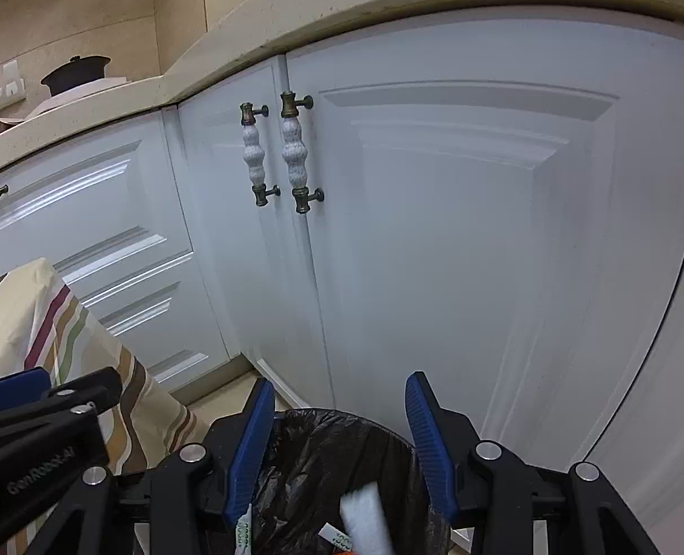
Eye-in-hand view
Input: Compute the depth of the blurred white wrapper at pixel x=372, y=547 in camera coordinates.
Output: 288 mm
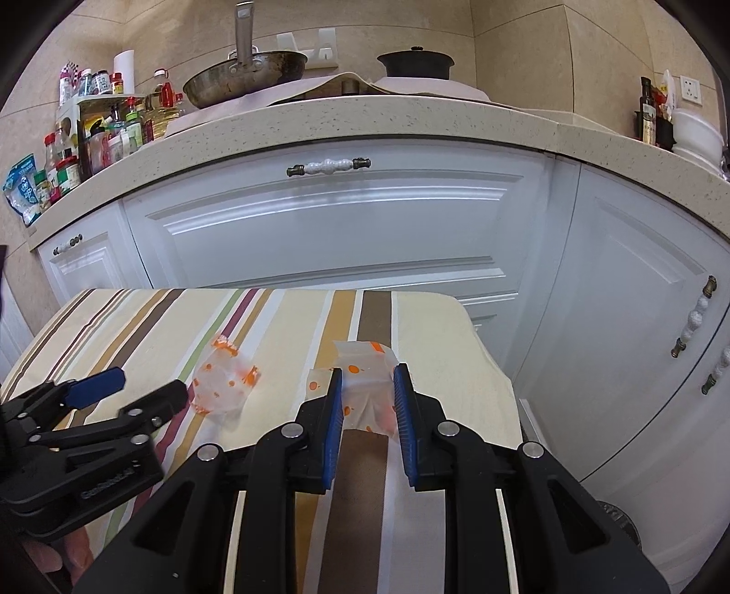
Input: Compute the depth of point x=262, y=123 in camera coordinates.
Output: 303 mm
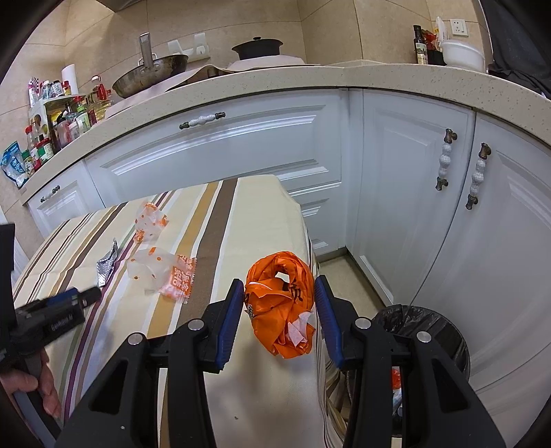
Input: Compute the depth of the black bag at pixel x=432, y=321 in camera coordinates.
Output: 326 mm
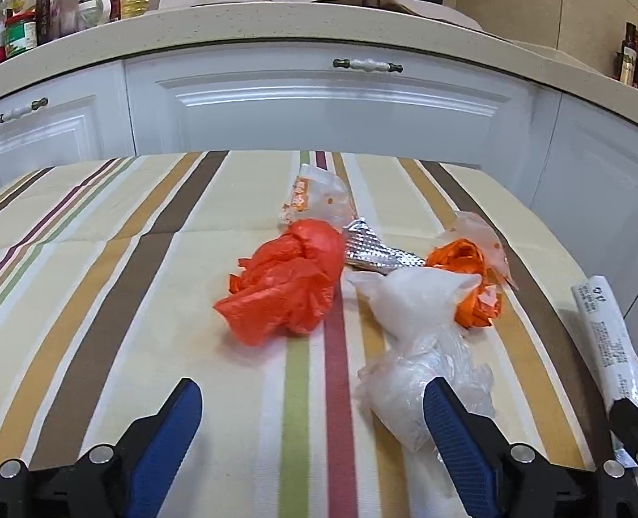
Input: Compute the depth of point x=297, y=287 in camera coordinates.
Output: 163 mm
